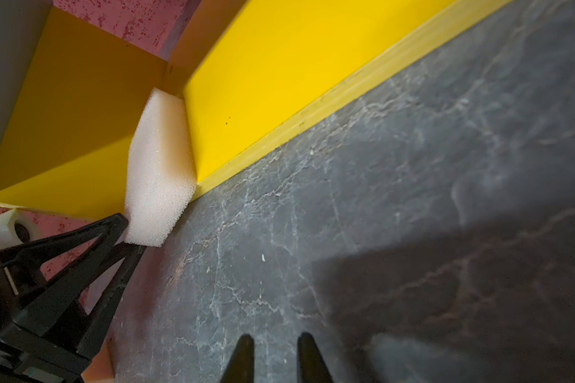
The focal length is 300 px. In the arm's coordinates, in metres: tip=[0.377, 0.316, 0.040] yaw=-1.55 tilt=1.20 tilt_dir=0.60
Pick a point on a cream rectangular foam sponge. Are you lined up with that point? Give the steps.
Cream rectangular foam sponge: at (160, 169)
Spot straight below the gripper: (323, 347)
Gap right in the image ≈ -0.100 m
Gap up in the image ≈ 0.097 m
Image right, in the arm's axes = (cos(yaw), sin(yaw)) = (cos(-1.55), sin(-1.55)) = (0.021, -1.000)
Image up, in the arm's axes = (-sin(yaw), cos(yaw)) = (1.000, 0.021)
Move = gap right * image right + gap up * image up = -0.100 * (0.021, -1.000) + 0.097 * (1.000, 0.021) = (0.095, 0.102) m
Target = tip + move = (0.377, 0.316) + (0.095, 0.102) = (0.472, 0.418) m
Distance to move = sqrt(0.095^2 + 0.102^2) = 0.139 m
Lined up (within 0.02 m)? 0.139 >= 0.02, so no
